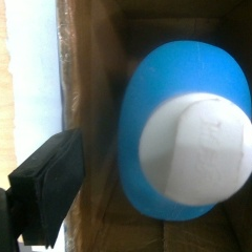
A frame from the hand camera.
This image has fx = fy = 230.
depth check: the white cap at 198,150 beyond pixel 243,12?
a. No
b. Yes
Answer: a. No
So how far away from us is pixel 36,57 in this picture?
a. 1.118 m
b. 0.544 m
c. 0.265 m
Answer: c. 0.265 m
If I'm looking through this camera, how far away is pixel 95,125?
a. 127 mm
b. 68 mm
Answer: a. 127 mm
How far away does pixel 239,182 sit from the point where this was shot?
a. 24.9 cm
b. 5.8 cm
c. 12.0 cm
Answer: b. 5.8 cm
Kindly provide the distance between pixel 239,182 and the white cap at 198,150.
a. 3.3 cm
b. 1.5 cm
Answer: b. 1.5 cm
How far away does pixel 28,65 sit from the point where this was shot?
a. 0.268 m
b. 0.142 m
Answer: a. 0.268 m
